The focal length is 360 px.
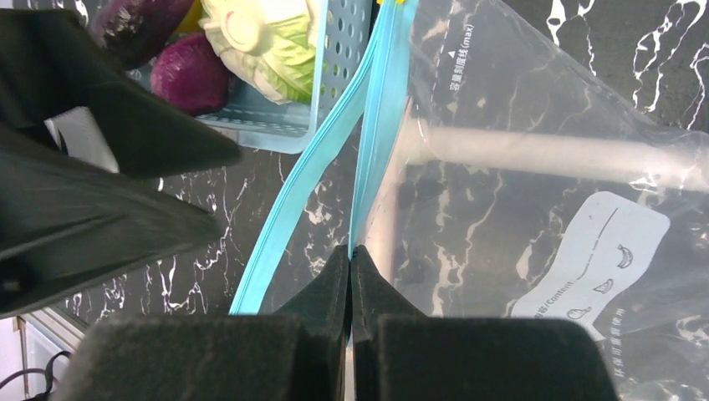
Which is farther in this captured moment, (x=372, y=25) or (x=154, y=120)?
(x=372, y=25)

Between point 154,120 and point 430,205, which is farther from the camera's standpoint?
point 430,205

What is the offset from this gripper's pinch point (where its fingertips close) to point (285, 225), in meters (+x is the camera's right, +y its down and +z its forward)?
(-0.030, -0.009, 0.015)

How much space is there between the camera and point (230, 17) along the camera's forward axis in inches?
9.70

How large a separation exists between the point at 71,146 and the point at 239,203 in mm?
201

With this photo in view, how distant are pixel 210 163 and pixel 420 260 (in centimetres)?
17.9

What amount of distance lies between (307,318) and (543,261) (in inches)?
9.32

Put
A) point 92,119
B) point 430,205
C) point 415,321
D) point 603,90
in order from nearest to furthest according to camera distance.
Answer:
point 415,321 < point 92,119 < point 603,90 < point 430,205

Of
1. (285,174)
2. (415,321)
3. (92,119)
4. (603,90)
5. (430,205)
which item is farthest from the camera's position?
(285,174)

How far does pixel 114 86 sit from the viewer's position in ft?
0.656

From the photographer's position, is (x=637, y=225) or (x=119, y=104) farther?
(x=637, y=225)

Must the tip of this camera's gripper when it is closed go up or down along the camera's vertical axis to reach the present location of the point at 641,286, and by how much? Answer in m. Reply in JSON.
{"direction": "down", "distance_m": 0.036}

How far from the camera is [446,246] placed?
29.2 cm

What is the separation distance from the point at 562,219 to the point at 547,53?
0.113 meters

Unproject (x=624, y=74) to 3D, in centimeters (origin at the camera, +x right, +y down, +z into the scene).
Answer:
(16.7, -8.0, 22.2)

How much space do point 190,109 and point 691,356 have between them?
406mm

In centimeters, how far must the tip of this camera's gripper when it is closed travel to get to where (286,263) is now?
23.4

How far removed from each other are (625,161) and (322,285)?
227 mm

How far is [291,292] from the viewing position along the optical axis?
0.373 m

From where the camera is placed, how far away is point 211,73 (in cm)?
30.1

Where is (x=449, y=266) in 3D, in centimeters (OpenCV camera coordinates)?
(7.6, 5.1, 29.3)

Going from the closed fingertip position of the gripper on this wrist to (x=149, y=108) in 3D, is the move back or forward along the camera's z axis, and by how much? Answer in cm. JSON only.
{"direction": "forward", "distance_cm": 5.9}

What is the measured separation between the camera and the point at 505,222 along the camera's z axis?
0.880ft

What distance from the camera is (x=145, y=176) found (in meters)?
0.225

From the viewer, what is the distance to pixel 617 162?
230 millimetres

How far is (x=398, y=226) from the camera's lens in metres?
0.299

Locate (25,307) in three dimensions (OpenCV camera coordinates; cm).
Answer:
(-12.0, 3.8, 13.1)
